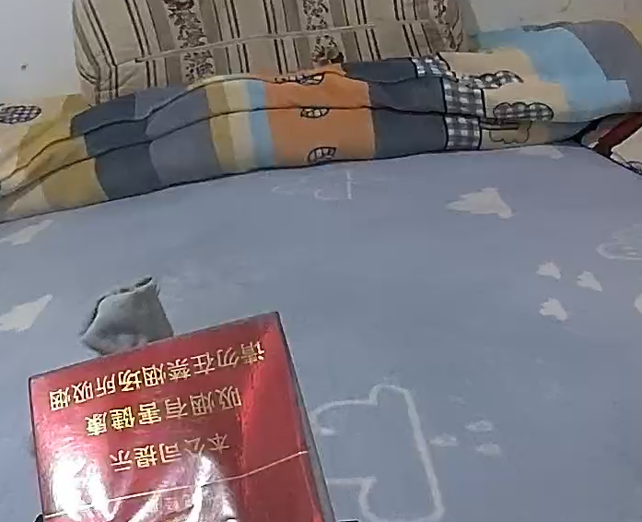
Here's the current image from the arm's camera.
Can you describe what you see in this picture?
A shiny red box with gold Chinese text is in front of a bed with a blue patterned sheet, a small grey-green cloth-like item, folded colourful bedding and a striped beige cushion behind.
Which object lies further away from the lens, the spot at pixel x=137, y=266 or the spot at pixel x=493, y=115?
The spot at pixel x=493, y=115.
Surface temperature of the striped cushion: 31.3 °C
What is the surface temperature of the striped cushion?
The striped cushion's surface temperature is 31.3 °C.
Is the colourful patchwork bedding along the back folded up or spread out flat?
Folded up
So how far away from us is the red cigarette pack seen at x=188, y=500 in this picture?
About 94 mm.
The spot at pixel x=444, y=46 or the spot at pixel x=637, y=205, farther from camera?
The spot at pixel x=444, y=46.
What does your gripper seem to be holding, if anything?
It seems to be holding a shiny red box with gold Chinese writing on it.
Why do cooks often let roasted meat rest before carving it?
Resting helps the meat keep its juices when it is cut.
